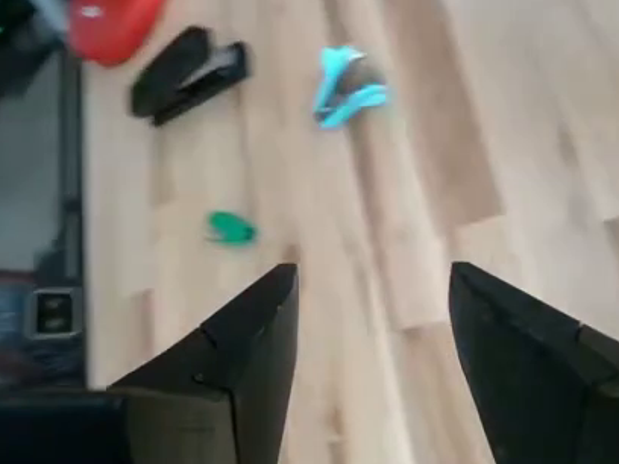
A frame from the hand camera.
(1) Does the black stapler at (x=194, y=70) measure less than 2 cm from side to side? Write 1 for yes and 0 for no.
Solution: 0
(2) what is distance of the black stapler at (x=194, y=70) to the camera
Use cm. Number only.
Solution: 39.9
